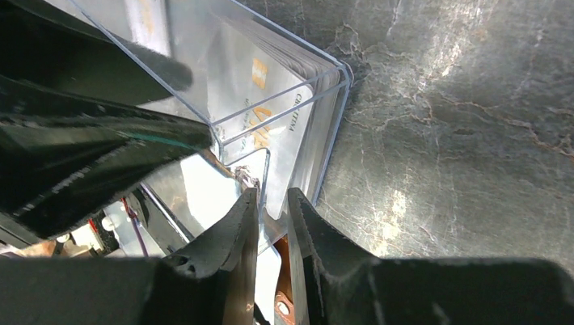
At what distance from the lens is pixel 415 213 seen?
5.54 inches

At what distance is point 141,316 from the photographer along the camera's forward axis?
0.101ft

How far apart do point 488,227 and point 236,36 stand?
0.13 m

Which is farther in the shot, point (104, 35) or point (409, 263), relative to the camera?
point (104, 35)

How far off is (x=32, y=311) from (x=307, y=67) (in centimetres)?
12.4

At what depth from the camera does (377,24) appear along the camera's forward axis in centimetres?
11.5

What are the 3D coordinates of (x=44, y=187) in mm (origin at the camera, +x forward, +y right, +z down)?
(129, -92, 9)

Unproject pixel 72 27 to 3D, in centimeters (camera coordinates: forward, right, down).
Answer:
(13.6, -8.7, -5.4)

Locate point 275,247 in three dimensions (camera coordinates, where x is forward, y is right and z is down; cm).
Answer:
(21.1, -0.7, 5.1)

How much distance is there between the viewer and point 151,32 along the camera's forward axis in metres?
0.24

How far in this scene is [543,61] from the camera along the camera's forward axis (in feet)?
0.29

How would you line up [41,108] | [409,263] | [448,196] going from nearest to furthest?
[409,263], [41,108], [448,196]

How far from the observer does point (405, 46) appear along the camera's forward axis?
0.11m

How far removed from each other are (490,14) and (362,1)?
4.0 centimetres

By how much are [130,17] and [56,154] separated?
17.0 cm

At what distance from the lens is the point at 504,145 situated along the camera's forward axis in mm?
104

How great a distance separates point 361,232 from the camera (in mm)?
171

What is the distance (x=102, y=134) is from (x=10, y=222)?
44mm

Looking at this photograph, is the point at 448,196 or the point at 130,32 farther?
the point at 130,32

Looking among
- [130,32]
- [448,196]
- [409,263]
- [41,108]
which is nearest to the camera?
[409,263]

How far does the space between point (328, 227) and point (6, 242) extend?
0.12m

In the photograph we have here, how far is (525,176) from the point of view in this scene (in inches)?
4.08
